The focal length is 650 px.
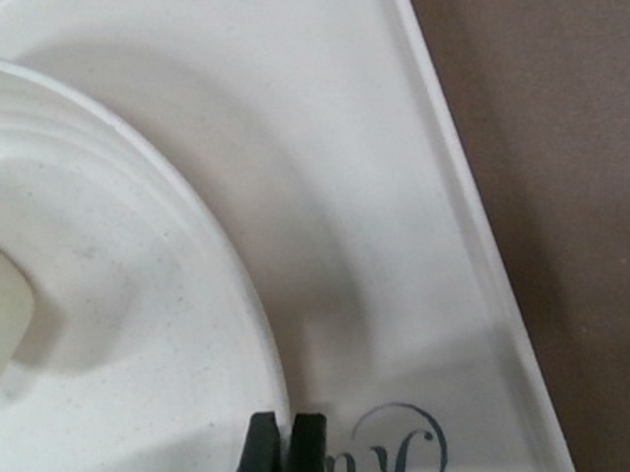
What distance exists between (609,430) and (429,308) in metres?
0.05

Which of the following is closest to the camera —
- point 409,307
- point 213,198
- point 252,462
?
point 252,462

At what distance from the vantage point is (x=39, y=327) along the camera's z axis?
19.3 centimetres

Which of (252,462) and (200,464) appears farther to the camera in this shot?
(200,464)

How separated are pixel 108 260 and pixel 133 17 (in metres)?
0.07

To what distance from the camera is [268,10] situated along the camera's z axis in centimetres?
17.2

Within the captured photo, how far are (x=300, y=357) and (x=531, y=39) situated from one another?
100mm

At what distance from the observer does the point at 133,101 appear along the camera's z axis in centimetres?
19.2

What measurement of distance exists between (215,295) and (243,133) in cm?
4.5

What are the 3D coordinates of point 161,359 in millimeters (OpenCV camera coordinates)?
(-42, 33, 179)

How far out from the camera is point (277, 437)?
0.15 m

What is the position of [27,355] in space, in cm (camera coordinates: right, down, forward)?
(-8.6, 3.6, 19.6)

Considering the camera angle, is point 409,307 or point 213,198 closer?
point 409,307

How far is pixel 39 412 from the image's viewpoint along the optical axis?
0.20 m

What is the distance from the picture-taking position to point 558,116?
147 mm

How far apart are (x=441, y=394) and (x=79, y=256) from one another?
10.5 centimetres

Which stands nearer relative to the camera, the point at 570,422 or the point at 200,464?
the point at 570,422

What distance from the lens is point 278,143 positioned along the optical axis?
0.17 meters

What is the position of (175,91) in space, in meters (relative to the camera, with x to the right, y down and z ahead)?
(-0.040, -0.042, 0.186)

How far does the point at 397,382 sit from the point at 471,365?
0.02m

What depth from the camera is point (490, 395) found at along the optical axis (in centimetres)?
15.7

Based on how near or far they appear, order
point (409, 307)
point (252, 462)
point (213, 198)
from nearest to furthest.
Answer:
point (252, 462), point (409, 307), point (213, 198)

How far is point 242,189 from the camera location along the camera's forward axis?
0.18 meters
